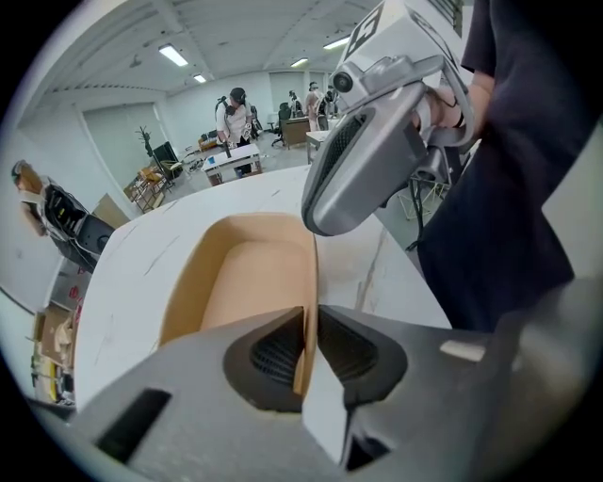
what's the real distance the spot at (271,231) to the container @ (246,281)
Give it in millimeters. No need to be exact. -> 54 mm
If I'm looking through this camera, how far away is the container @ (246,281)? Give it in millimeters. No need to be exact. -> 126 mm
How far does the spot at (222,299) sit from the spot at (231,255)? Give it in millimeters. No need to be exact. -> 45 mm
